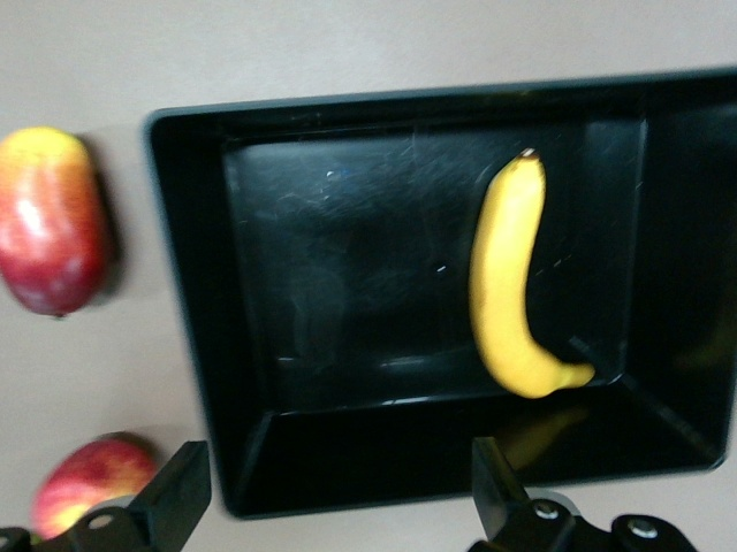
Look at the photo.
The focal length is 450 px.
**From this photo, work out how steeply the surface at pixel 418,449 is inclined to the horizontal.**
about 87 degrees

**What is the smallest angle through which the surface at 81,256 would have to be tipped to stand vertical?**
about 41 degrees

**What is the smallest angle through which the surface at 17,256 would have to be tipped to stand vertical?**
about 84 degrees

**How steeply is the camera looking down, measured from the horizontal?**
about 74 degrees

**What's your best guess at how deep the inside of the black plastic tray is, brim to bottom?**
about 9.4 cm

